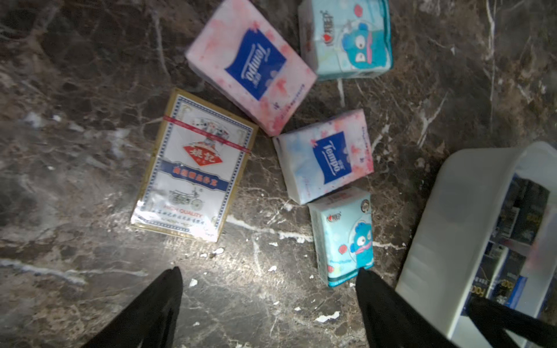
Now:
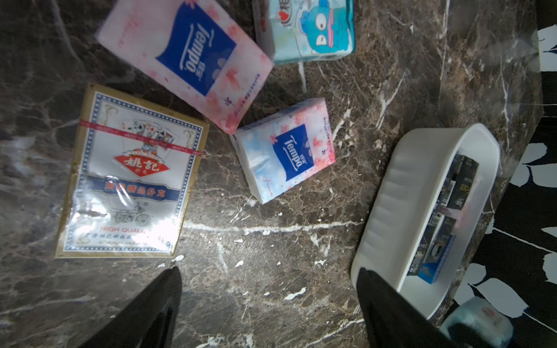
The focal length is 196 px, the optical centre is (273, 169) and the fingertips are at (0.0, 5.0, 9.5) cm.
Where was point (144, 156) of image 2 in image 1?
[205, 148]
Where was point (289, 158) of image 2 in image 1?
[328, 162]
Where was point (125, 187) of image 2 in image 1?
[188, 173]
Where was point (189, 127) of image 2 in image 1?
[242, 128]
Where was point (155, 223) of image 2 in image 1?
[206, 208]
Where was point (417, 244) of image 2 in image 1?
[473, 277]
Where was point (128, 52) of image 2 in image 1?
[206, 65]
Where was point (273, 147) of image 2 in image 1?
[313, 150]
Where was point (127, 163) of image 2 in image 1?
[192, 153]
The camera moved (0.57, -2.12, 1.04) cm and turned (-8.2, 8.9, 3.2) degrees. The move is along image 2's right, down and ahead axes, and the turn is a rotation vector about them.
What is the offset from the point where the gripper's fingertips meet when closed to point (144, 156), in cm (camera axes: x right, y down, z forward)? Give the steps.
Same point in image 1: (205, 148)
Lens distortion: small
With the camera's turn undone = (205, 148) rotated by (8.2, -8.9, -3.2) degrees = (164, 122)
Shift in y = 122 - 156 = -34 px
Pixels from centre = 122 - 169 = -47 px
Depth = (focal length · move down - pixels from centre · move ahead) / shift = (196 · (-2.12) - (-47) · 1.04) / (-34) = (-415.52 - (-48.88)) / (-34) = -366.64 / (-34) = 10.8 cm
Right of the camera = (x - centre x) · depth / focal length = (144 - 273) · 10.8 / 196 = -7.1 cm
Down from the camera = (y - centre y) · depth / focal length = (156 - 169) · 10.8 / 196 = -0.7 cm
Offset = (right, down, depth) - fingertips = (-7.1, -0.7, 10.8) - (0.0, 5.0, 9.5) = (-7.1, -5.7, 1.3) cm
Between the fingers? no
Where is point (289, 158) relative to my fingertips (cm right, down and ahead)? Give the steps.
Same point in image 1: (328, 162)
Lens distortion: small
With the camera's turn undone = (328, 162) rotated by (8.2, -8.9, -3.2) degrees = (296, 132)
Shift in y = 132 - 158 = -26 px
Pixels from centre = 132 - 169 = -37 px
Depth = (focal length · move down - pixels from centre · move ahead) / shift = (196 · (-2.12) - (-37) · 1.04) / (-26) = (-415.52 - (-38.48)) / (-26) = -377.04 / (-26) = 14.5 cm
Right of the camera = (x - centre x) · depth / focal length = (289 - 273) · 14.5 / 196 = 1.2 cm
Down from the camera = (y - centre y) · depth / focal length = (158 - 169) · 14.5 / 196 = -0.8 cm
Offset = (right, down, depth) - fingertips = (1.2, -0.8, 14.5) - (0.0, 5.0, 9.5) = (1.2, -5.8, 5.0) cm
Between the fingers? no
